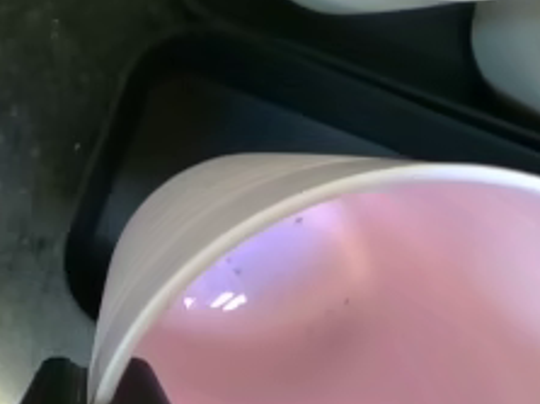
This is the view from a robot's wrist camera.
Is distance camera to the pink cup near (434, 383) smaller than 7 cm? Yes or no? no
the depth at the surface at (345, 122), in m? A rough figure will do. 0.25 m
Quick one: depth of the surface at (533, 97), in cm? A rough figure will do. 24 cm
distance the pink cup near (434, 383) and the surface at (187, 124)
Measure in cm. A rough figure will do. 12 cm
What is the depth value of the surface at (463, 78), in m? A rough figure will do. 0.27 m
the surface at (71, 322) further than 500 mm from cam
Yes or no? no
